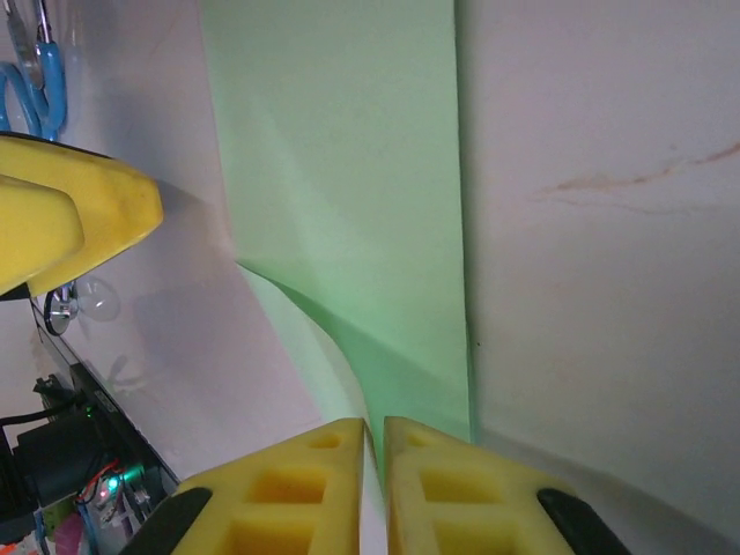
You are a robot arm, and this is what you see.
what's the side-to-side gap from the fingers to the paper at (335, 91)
0.010 m to the left.
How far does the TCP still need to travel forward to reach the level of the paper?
0.049 m.
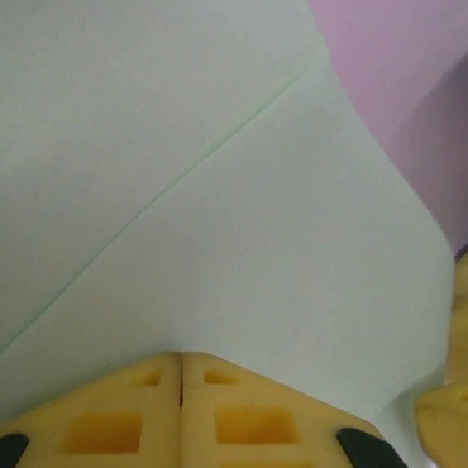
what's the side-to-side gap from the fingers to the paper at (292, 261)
0.024 m to the right.
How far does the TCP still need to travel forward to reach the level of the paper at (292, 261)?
0.023 m.
